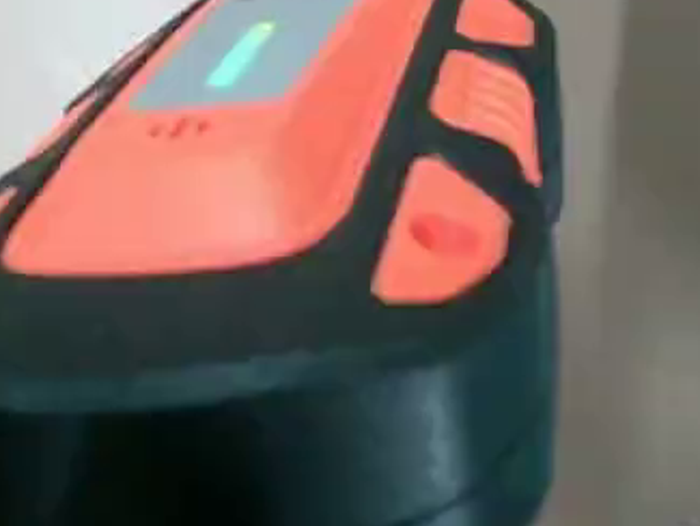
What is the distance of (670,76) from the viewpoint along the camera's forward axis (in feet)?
1.116

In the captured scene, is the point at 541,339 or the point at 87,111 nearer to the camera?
the point at 541,339

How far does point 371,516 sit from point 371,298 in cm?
1.6

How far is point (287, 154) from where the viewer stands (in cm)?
7.6

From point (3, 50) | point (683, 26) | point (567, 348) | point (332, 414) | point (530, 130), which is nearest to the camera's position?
point (332, 414)

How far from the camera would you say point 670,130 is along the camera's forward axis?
13.84 inches

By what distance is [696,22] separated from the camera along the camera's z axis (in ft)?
1.077

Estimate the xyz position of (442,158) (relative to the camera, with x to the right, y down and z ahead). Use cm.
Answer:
(0.9, -1.0, 7.8)

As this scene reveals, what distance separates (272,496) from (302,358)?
0.010 m

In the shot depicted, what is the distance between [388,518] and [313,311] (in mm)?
16

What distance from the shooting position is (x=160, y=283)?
65 millimetres

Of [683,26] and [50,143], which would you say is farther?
[683,26]

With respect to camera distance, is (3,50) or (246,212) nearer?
(246,212)

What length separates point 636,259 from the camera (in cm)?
38.3

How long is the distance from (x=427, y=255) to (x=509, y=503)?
2.2 centimetres

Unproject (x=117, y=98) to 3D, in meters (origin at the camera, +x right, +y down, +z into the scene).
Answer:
(-0.026, -0.018, 0.094)

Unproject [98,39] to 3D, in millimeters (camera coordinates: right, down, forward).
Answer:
(-108, -96, 360)

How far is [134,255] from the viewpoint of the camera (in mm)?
68

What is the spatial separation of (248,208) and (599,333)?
14.18 inches

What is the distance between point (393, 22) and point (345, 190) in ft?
0.125

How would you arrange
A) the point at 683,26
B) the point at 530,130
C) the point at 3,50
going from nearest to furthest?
the point at 530,130 → the point at 683,26 → the point at 3,50

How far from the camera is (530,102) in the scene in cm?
9.3

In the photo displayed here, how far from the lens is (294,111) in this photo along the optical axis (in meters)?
0.083
